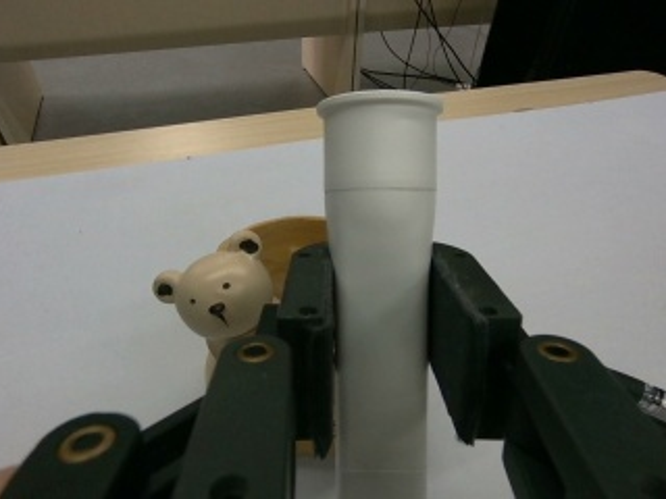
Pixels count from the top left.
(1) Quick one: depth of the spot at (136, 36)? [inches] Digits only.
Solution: 56.9
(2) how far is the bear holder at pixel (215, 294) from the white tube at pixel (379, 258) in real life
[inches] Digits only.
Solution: 2.2
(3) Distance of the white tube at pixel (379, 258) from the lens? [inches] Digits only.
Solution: 3.4
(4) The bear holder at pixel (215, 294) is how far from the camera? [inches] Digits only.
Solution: 4.9
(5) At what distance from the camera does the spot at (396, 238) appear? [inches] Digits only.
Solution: 3.4
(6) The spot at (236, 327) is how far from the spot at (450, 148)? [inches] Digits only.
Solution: 12.3
